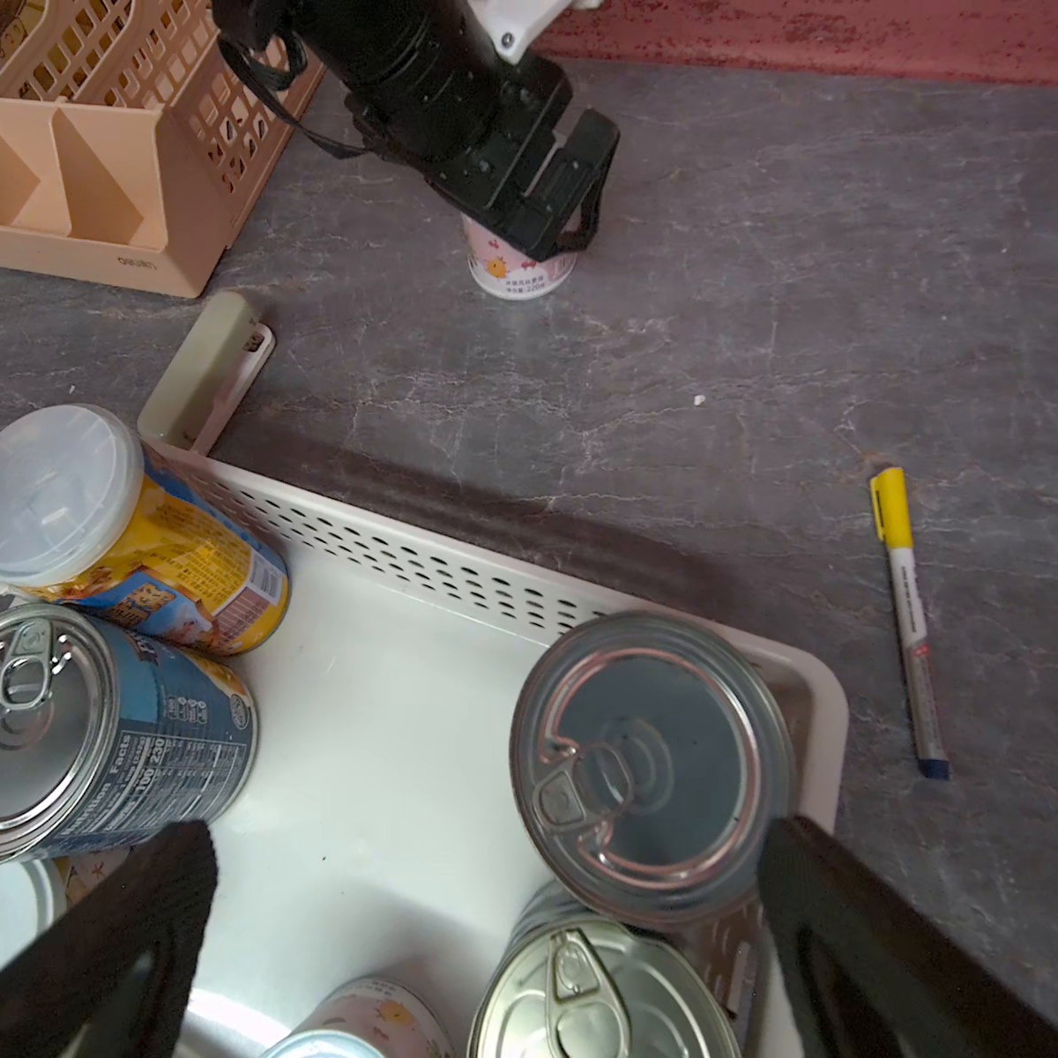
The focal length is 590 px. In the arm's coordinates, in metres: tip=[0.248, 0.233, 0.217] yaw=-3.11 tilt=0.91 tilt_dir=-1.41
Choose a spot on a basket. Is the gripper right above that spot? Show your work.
Basket: at (420, 561)
Spot straight below the gripper: (530, 838)
Gap right in the picture ≈ -0.051 m
Gap up in the picture ≈ 0.106 m
Picture right, in the arm's axes = (cos(yaw), sin(yaw)) = (cos(-3.11), sin(-3.11)) = (-1.000, -0.032)
Picture up, in the arm's axes = (-sin(yaw), cos(yaw)) = (0.032, -1.000)
Move = gap right × picture right + gap up × picture up = -0.051 × (-1.000, -0.032) + 0.106 × (0.032, -1.000) = (0.054, -0.104) m
New position = tip + move = (0.248, 0.233) + (0.054, -0.104) = (0.302, 0.129) m
Distance to move = √(0.054² + (-0.104)²) = 0.117 m
Lined up (within 0.02 m)? 0.117 ≥ 0.02, so no
